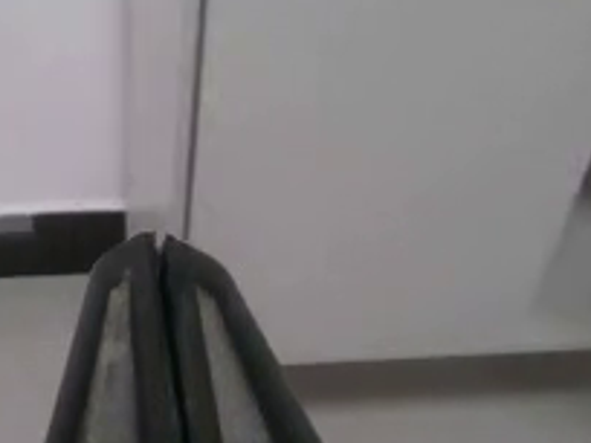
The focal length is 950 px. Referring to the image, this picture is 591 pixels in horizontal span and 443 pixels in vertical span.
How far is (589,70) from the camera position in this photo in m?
0.533

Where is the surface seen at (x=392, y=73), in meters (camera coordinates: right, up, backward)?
(0.044, 0.073, -0.501)

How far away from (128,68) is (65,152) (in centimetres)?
9.9

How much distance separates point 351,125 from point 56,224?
1.185 ft

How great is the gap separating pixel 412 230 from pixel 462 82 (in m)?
0.096

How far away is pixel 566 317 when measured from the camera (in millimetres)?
685

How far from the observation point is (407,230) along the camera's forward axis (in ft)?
1.880

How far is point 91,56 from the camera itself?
716 millimetres

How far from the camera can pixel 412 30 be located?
1.604 ft

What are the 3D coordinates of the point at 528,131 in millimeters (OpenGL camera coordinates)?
(119, 47, -549)

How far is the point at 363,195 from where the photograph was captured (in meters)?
0.547

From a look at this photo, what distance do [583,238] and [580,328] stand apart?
87 mm

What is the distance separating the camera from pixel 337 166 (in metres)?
0.528

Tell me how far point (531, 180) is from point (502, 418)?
257 mm

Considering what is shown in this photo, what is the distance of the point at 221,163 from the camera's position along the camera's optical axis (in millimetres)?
507

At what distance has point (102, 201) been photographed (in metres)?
0.795

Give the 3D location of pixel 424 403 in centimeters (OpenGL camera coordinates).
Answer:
(9.4, -13.9, -74.4)
